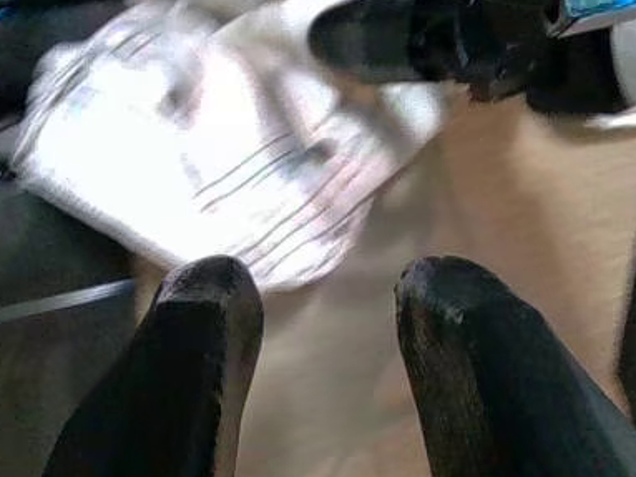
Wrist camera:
### hey which is further back, the spot at (x=611, y=143) or the spot at (x=88, y=361)
the spot at (x=611, y=143)

### hey which is further back, the spot at (x=289, y=451) or the spot at (x=502, y=291)
the spot at (x=289, y=451)

### hey which is further back, the spot at (x=480, y=215) or the spot at (x=447, y=34)
the spot at (x=480, y=215)

### What's the z-distance of the spot at (x=220, y=359) from the camera, in mm?
70 millimetres

### distance from the spot at (x=88, y=361) to the spot at (x=480, y=215), in mm?
192 millimetres

